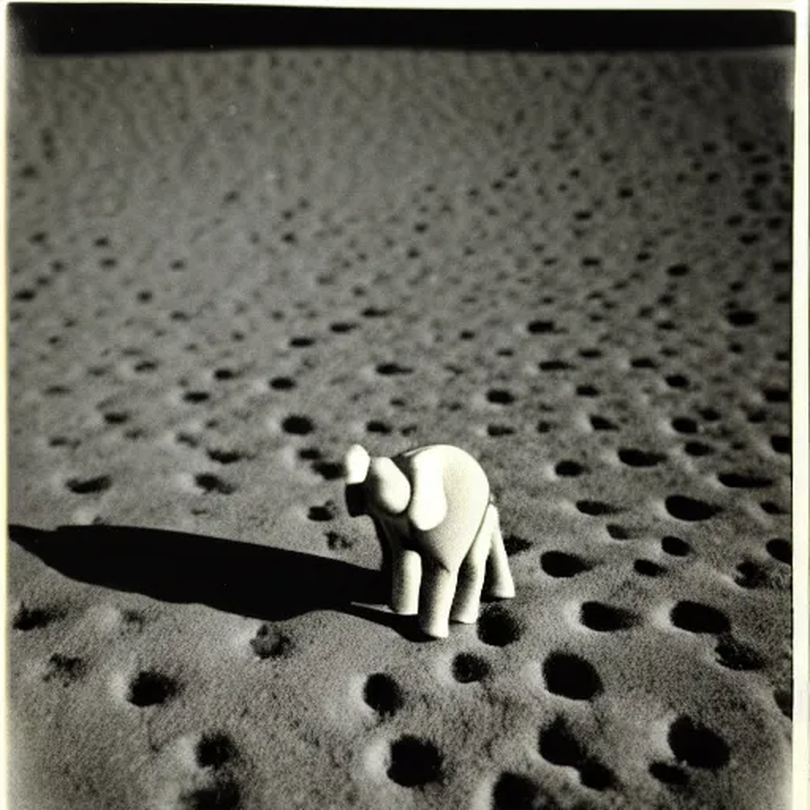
(1) The toy elephant figurine — real length? Reply in plain English.
Solution: The longest measurement of the toy elephant figurine is around 7.5cm.
(2) What's the grasp width for the toy elephant figurine? Reply in plain English.
Solution: The physical width of the toy elephant figurine comes out to 4.3cm.
